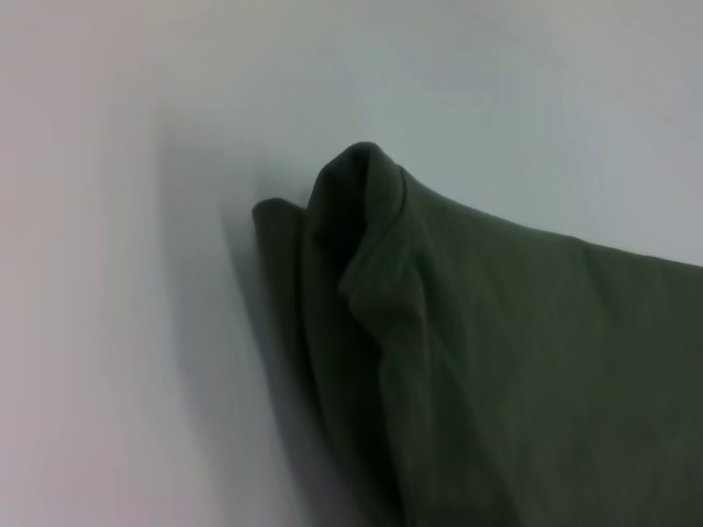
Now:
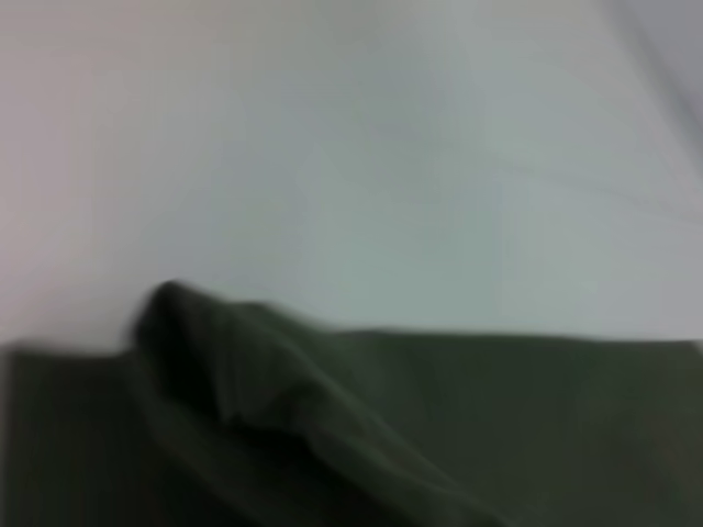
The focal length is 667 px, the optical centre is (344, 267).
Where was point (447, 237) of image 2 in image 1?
[543, 135]
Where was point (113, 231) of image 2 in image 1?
[149, 34]
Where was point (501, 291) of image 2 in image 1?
[598, 208]
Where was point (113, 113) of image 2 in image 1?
out of view
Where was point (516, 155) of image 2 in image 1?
[624, 64]
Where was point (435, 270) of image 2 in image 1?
[527, 169]
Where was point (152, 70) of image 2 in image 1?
out of view
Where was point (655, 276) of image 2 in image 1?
out of view
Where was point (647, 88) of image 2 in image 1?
out of view
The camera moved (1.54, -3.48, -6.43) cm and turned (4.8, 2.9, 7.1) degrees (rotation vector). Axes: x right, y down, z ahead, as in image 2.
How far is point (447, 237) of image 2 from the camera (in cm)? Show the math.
Match in image 1: (543, 135)
Lens distortion: small
Corrected for the turn = (543, 135) rotated by (-4.8, -2.9, -7.1) degrees = (490, 173)
Disparity in y = 173 − 237 = -64 px
Pixels from centre = 173 − 267 = -94 px
Depth = (focal length × move down − pixels from centre × move ahead) / disparity = (667 × (-3.48) − (-94) × (-6.43)) / (-64) = (-2321.16 − 604.42) / (-64) = -2925.58 / (-64) = 45.7 cm
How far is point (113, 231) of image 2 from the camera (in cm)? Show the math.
Match in image 1: (149, 34)
Lens distortion: small
Corrected for the turn = (149, 34) rotated by (-4.8, -2.9, -7.1) degrees = (93, 119)
Disparity in y = 119 − 231 = -112 px
Pixels from centre = 119 − 267 = -148 px
Depth = (focal length × move down − pixels from centre × move ahead) / disparity = (667 × (-3.48) − (-148) × (-6.43)) / (-112) = (-2321.16 − 951.64) / (-112) = -3272.8 / (-112) = 29.2 cm
